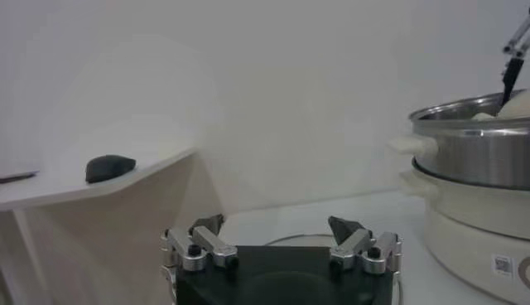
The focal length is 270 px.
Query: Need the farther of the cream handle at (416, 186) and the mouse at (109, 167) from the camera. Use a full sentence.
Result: Of the cream handle at (416, 186) and the mouse at (109, 167), the more remote from the camera is the mouse.
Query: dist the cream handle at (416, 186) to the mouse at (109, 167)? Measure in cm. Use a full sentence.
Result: The actual distance between the cream handle at (416, 186) and the mouse at (109, 167) is close to 51.5 centimetres.
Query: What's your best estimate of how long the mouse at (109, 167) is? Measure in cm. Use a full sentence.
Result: The estimate for the length of the mouse at (109, 167) is 9.2 centimetres.
